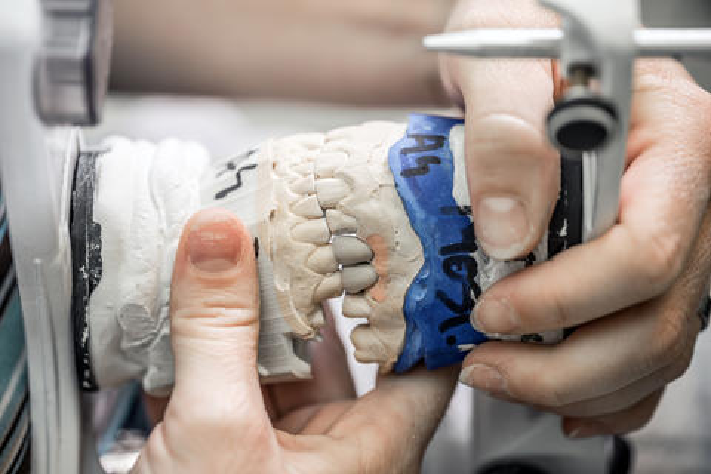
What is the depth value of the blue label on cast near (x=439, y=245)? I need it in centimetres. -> Judging by eye, the blue label on cast near (x=439, y=245) is 25.5 cm from the camera.
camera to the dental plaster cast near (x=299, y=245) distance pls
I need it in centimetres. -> The distance from the camera to the dental plaster cast near (x=299, y=245) comes out to 26.4 cm.
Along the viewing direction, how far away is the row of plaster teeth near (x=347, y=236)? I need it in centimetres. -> Relative to the camera, the row of plaster teeth near (x=347, y=236) sits at a depth of 26.3 cm.
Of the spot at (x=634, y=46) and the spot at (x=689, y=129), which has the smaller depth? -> Between the spot at (x=634, y=46) and the spot at (x=689, y=129), the one closer to the camera is the spot at (x=634, y=46).
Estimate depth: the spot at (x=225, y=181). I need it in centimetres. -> The scene depth at the spot at (x=225, y=181) is 27.8 cm.
